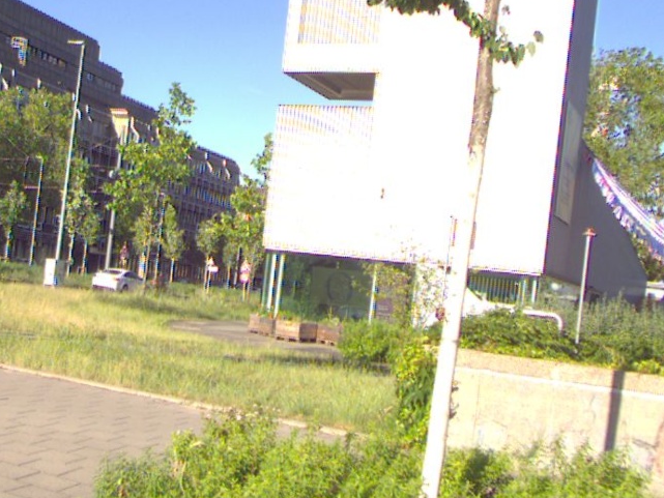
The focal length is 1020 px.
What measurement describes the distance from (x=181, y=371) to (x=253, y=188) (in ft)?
116

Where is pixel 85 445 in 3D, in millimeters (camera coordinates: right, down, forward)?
(-1818, 1389, 7285)

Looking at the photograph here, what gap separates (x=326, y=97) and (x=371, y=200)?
6.81 m

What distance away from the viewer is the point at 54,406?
8.85 m

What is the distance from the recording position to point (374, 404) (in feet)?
35.6

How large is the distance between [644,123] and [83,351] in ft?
220

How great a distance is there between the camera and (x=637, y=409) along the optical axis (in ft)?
28.5

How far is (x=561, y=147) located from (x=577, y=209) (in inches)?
178

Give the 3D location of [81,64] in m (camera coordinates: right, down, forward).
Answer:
(-8.79, -6.21, 35.08)

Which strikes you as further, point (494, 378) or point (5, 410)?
point (494, 378)

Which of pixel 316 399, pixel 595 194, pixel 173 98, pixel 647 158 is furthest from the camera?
pixel 647 158

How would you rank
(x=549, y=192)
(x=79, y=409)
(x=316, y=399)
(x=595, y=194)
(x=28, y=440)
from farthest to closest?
1. (x=595, y=194)
2. (x=549, y=192)
3. (x=316, y=399)
4. (x=79, y=409)
5. (x=28, y=440)

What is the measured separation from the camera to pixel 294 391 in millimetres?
12349

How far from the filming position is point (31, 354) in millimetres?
11371

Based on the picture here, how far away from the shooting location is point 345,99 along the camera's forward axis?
132ft

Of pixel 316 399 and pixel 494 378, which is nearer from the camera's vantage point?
pixel 494 378

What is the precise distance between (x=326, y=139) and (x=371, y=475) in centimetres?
2990

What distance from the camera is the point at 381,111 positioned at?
34978 mm

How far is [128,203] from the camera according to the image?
37362 mm

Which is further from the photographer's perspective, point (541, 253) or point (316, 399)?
point (541, 253)

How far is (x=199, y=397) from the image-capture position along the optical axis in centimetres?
1026

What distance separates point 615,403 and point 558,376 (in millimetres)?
481

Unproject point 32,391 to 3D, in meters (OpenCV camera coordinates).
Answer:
(-2.86, 1.32, 9.41)
